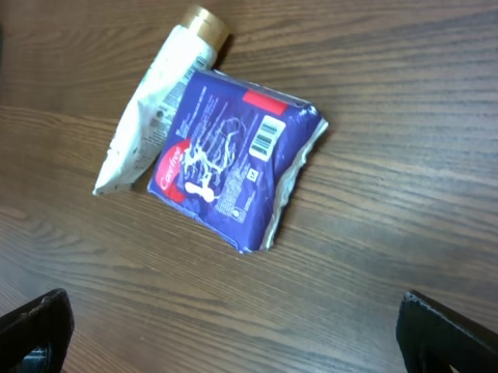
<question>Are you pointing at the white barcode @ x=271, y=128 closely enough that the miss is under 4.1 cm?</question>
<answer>yep</answer>
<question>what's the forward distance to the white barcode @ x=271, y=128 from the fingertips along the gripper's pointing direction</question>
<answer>Looks like 18.4 cm.</answer>
